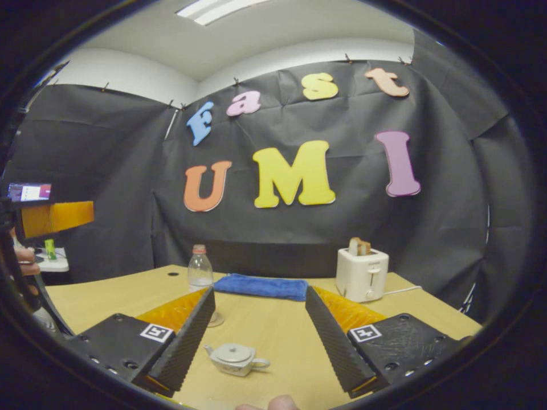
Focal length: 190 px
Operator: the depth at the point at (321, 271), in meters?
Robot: Approx. 0.691 m
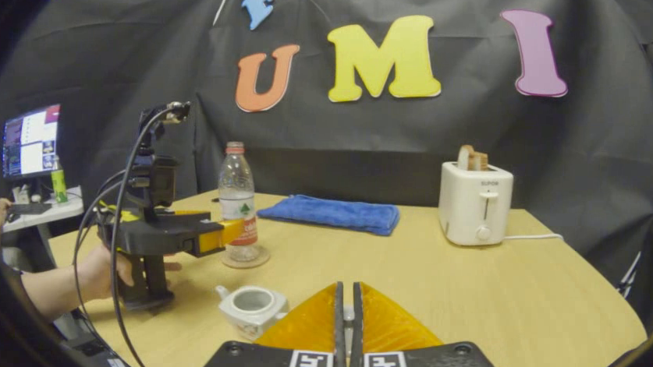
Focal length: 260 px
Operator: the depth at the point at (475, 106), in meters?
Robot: Approx. 0.531 m
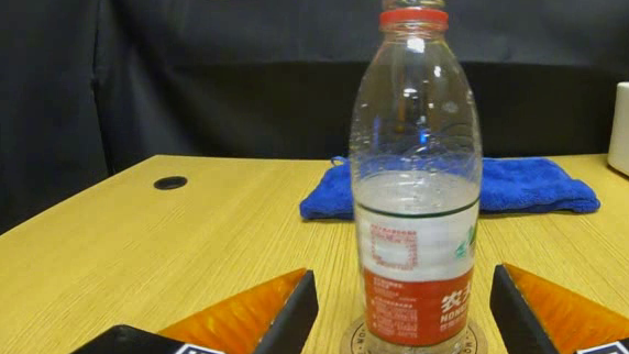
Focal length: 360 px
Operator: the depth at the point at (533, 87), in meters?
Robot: Approx. 0.413 m
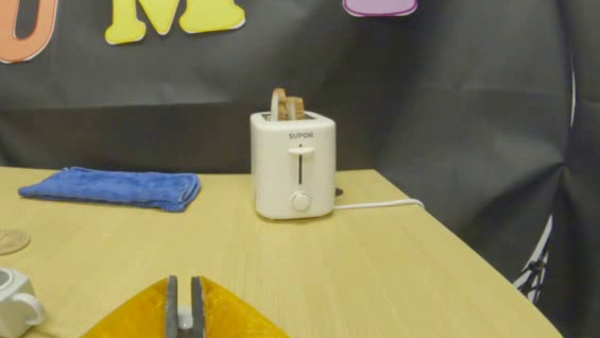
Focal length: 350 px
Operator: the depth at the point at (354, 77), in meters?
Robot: Approx. 0.665 m
